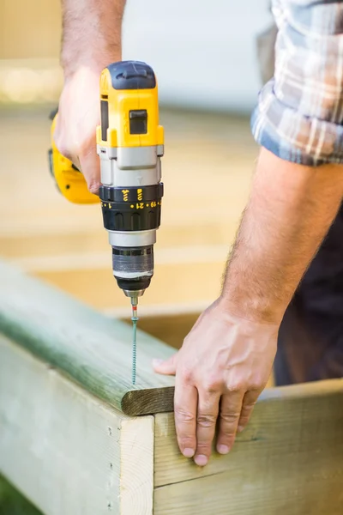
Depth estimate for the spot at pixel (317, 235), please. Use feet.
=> Roughly 3.8 ft from the viewpoint.
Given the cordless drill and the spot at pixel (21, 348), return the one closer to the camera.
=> The closer one is the cordless drill.
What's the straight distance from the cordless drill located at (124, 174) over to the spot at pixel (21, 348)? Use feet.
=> Estimated: 1.2 ft.
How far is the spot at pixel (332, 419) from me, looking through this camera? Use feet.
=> The camera is 4.4 ft from the spot at pixel (332, 419).
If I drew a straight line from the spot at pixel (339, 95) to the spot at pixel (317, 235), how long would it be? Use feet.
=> approx 0.5 ft
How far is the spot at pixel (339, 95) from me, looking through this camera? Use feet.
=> I'd say 3.6 ft.
